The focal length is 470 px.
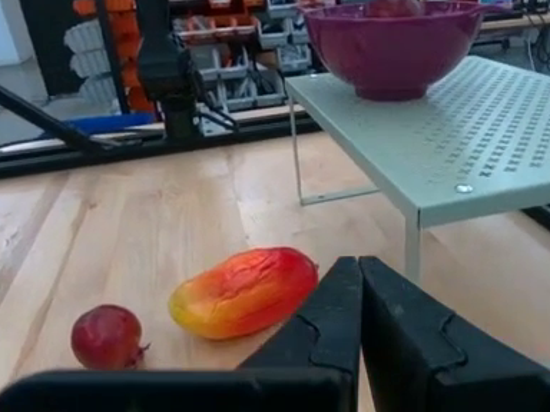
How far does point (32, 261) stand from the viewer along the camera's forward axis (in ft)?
1.707

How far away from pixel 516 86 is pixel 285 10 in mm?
2018

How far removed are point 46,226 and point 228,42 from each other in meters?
1.949

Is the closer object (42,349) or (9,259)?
(42,349)

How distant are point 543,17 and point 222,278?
9.240ft

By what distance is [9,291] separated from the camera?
0.473 meters

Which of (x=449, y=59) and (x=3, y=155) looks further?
(x=3, y=155)

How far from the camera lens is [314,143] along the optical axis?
0.758 metres

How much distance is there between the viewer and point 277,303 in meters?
0.369

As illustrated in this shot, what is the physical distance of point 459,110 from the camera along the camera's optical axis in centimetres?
35.3

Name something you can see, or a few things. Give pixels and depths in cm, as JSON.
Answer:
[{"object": "ball", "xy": [108, 336], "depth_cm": 34.2}, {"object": "oblong fruit", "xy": [244, 292], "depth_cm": 36.1}]

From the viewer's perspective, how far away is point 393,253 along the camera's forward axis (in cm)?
46.0

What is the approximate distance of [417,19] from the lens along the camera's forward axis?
0.320 metres

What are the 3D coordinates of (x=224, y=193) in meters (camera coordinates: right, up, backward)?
(-0.066, 0.017, -0.622)

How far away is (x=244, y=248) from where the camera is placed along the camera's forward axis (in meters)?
0.498

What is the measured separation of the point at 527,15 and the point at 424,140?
2725 millimetres

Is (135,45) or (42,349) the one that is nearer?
(42,349)

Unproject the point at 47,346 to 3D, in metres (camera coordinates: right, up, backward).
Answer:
(-0.186, -0.116, -0.396)
